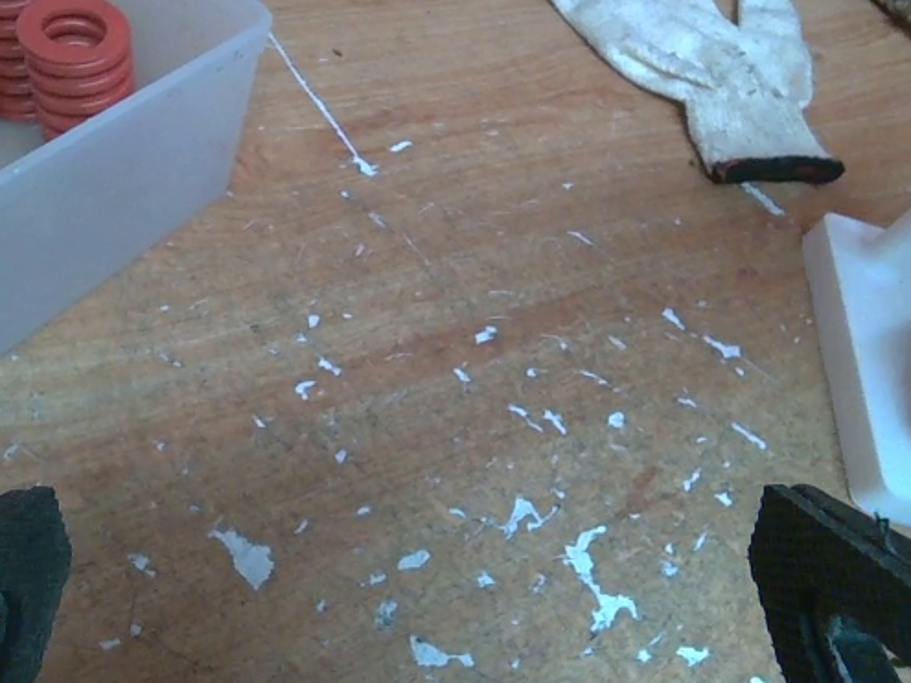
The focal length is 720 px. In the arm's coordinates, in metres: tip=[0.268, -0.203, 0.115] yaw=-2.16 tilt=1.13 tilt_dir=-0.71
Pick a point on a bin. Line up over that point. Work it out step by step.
Bin: pixel (78, 234)
Spot straight below the gripper: (316, 659)
Error right in the image: about -0.072 m
Error up in the image: about 0.088 m
Image right, in the arm's axes = (cos(yaw), sin(yaw)) = (cos(-2.16), sin(-2.16)) = (-0.556, -0.831)
Image up, in the arm's axes = (-sin(yaw), cos(yaw)) = (0.831, -0.556)
Move = error right * image right + error up * image up = -0.072 * (-0.556, -0.831) + 0.088 * (0.831, -0.556) = (0.113, 0.011) m
Target = tip + move = (0.268, -0.203) + (0.113, 0.011) = (0.381, -0.192) m
Distance to move = sqrt(0.113^2 + 0.011^2) = 0.114 m
Lined up already (within 0.02 m)? 0.114 >= 0.02, so no
